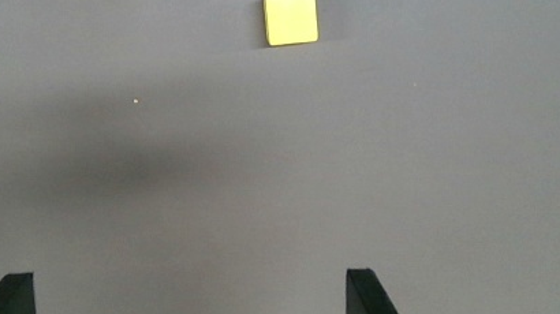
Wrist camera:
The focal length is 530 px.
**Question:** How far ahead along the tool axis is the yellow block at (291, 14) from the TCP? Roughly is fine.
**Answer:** 38 cm

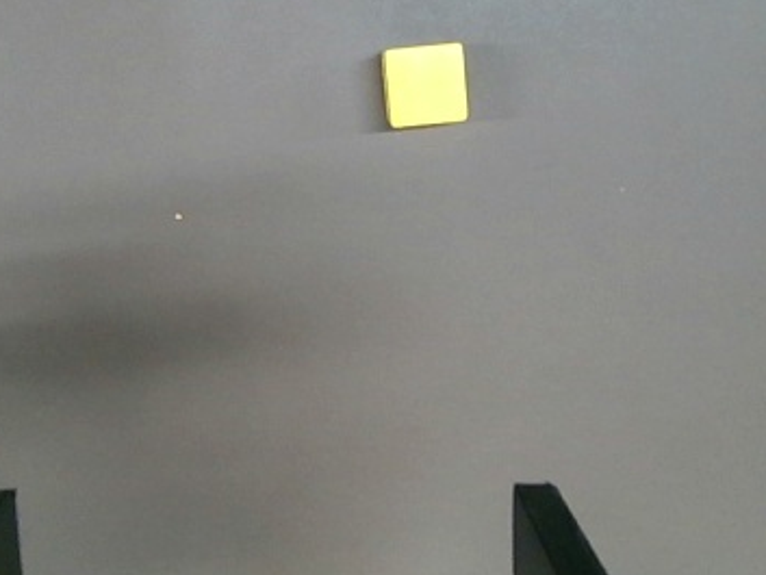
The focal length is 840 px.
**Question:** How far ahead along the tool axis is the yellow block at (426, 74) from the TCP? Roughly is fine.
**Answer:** 38 cm

